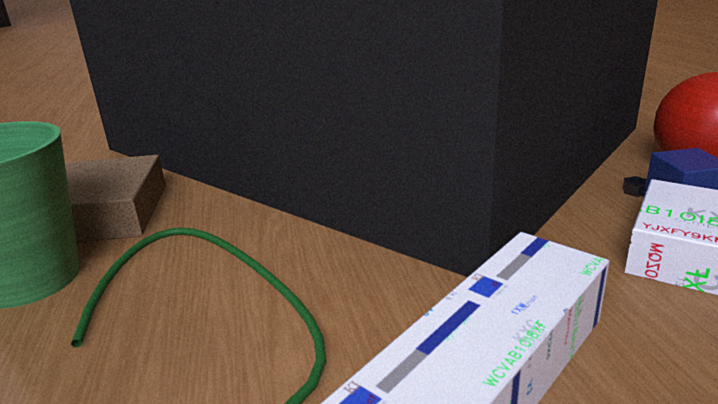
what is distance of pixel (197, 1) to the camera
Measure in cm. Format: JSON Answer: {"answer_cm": 37.7}
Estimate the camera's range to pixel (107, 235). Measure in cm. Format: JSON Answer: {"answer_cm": 38.3}
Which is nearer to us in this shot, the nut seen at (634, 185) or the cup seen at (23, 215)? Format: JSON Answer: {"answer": "cup"}
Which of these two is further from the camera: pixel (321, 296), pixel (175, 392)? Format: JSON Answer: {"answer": "pixel (321, 296)"}
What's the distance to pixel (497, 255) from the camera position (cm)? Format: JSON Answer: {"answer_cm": 27.3}
